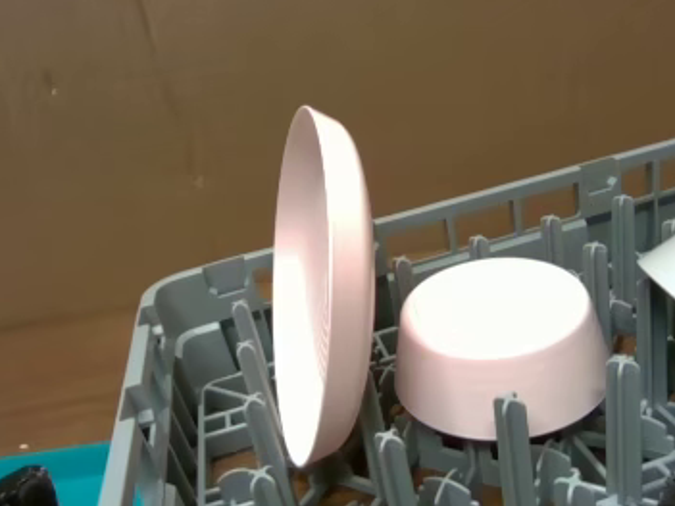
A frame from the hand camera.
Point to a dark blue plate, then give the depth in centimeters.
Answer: Not in the image
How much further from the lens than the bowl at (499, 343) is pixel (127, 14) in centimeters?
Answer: 24.8
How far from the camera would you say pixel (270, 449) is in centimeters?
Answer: 29.5
